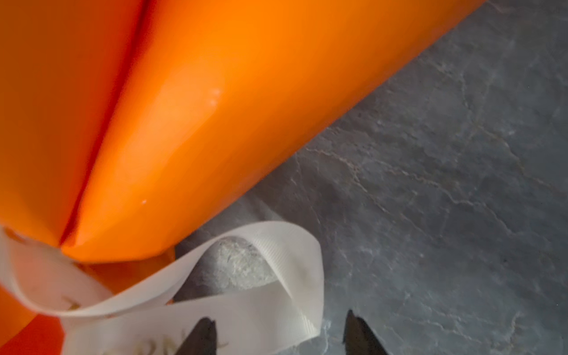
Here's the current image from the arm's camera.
The camera is separated from the spot at pixel (76,211) by 8 cm.
The distance from the camera to the spot at pixel (534,95) minus the distance to the spot at pixel (198,27) comes out to 7 cm.
The range from the camera to the spot at pixel (438,184) is 14 cm.
Relative to the camera, the spot at pixel (455,148) sits at a depth of 13 cm.
The camera is separated from the spot at pixel (454,78) by 13 cm.
From the viewpoint of this photo, the spot at pixel (402,144) is 13 cm away.
